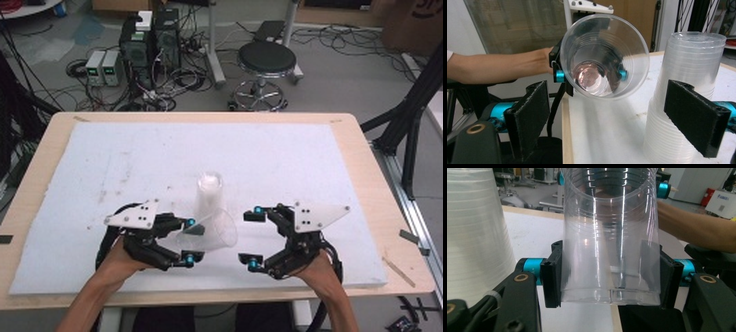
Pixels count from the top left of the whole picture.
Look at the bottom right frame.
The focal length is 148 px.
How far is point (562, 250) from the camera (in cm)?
9.2
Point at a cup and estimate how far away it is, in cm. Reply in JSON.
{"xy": [610, 236], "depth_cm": 7.8}
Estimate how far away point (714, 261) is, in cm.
29.8
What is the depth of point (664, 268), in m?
0.083
